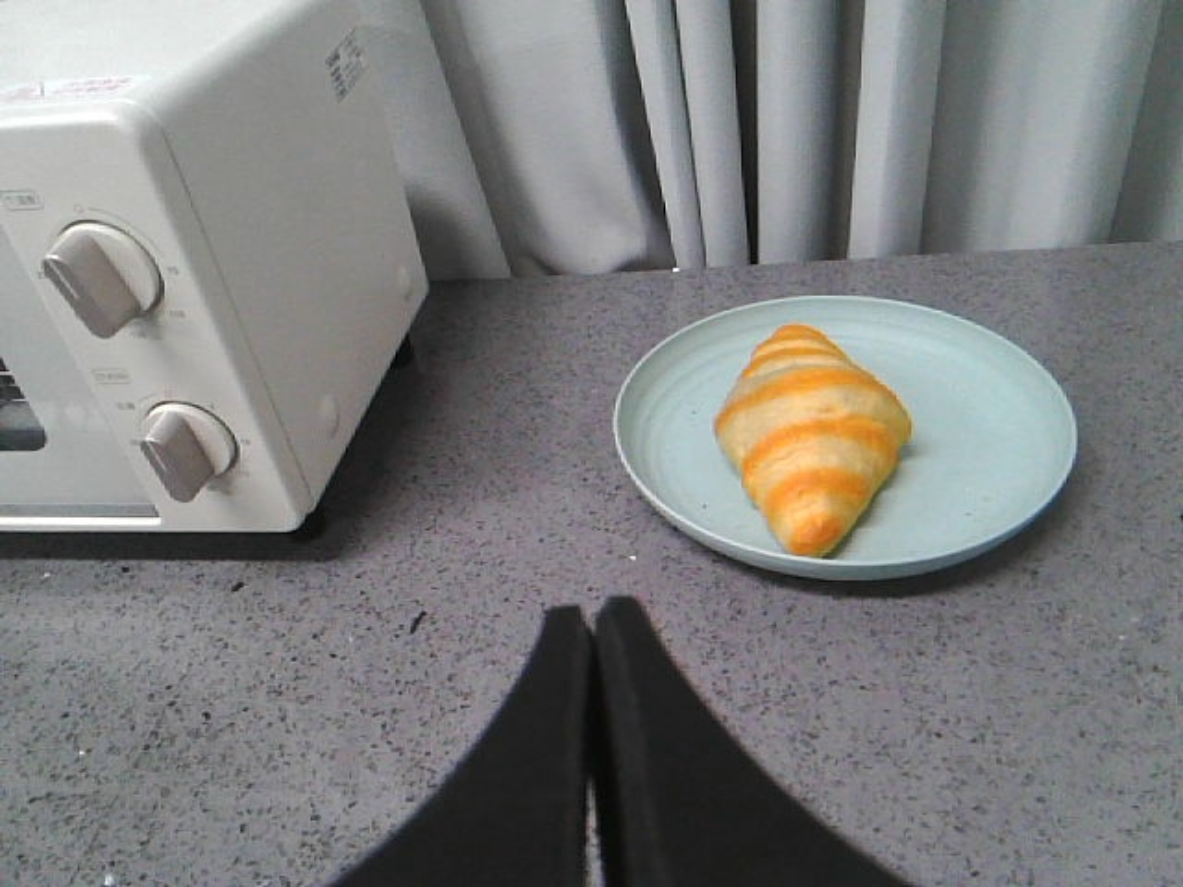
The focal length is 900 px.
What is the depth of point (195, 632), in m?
0.384
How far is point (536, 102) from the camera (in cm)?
56.2
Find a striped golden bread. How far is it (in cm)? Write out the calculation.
Position in the image: (810, 429)
Edge pixels: (735, 384), (871, 498)
Size in the image = sqrt((871 - 735)**2 + (498 - 384)**2) = 177 px
Actual size ~ 7.9 cm
Distance from the camera = focal length * actual size / size in the image = 900 * 7.9 / 177 = 40.2 cm
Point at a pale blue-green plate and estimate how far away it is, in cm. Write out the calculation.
Position in the image: (991, 448)
Edge pixels: (616, 437), (1074, 437)
Size in the image = 1074 - 616 = 458 px
Actual size ~ 19.5 cm
Distance from the camera = focal length * actual size / size in the image = 900 * 19.5 / 458 = 38.3 cm
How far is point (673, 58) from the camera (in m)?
0.523
